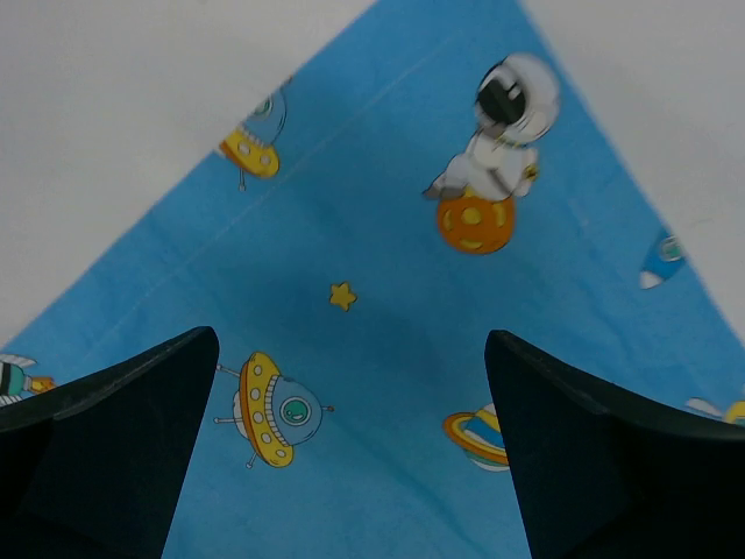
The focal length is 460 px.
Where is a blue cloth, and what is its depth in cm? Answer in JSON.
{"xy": [384, 480], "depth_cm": 23.2}
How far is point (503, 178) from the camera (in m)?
0.198
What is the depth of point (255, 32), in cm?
18.5
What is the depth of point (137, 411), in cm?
10.0
